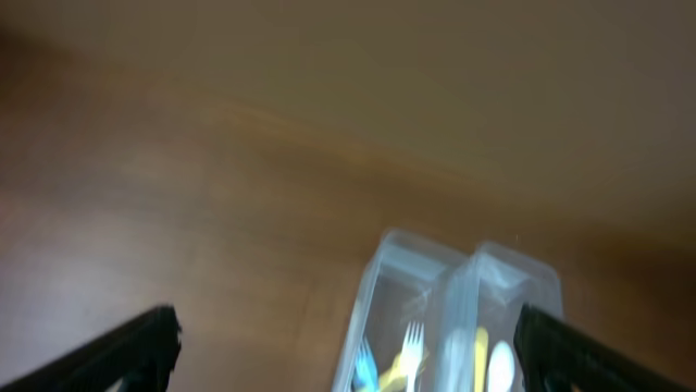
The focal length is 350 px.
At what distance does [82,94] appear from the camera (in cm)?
55.9

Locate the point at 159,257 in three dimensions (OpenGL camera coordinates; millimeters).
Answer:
(-249, -79, -461)

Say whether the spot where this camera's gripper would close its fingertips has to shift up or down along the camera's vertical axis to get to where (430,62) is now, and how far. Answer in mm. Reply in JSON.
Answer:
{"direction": "up", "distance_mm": 226}

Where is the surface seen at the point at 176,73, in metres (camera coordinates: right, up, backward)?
(-0.290, 0.208, -0.590)

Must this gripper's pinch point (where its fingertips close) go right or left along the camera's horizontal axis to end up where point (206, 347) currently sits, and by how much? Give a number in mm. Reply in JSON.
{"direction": "left", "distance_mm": 171}

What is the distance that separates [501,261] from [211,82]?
1.816ft

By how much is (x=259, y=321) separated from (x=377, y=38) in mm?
408

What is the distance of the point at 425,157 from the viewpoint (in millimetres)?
671

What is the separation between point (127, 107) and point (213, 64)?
0.16m

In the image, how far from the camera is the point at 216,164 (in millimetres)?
559

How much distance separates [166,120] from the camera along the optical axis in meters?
0.58

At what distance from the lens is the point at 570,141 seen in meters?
0.58

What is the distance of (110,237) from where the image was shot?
45.7cm

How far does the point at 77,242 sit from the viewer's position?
0.44 metres

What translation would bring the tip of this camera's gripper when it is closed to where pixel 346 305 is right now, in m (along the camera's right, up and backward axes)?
(-0.003, -0.118, -0.401)

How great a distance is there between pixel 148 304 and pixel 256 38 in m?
0.39

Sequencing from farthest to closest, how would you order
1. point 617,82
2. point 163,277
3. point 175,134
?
point 175,134 → point 617,82 → point 163,277

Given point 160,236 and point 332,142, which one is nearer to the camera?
point 160,236

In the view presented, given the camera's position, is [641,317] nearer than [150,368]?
No

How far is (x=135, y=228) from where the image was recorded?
472 millimetres

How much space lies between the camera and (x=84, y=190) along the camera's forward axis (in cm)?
48.0

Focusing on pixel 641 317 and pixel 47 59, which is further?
pixel 641 317

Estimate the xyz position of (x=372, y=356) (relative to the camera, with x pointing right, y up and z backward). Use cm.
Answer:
(3.1, -21.2, -46.8)

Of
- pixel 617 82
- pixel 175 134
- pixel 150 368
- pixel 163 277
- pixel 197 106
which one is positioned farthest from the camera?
pixel 197 106

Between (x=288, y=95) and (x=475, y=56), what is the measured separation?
0.30 m

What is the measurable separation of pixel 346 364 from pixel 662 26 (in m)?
0.56

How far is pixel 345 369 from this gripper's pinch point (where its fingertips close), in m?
0.40
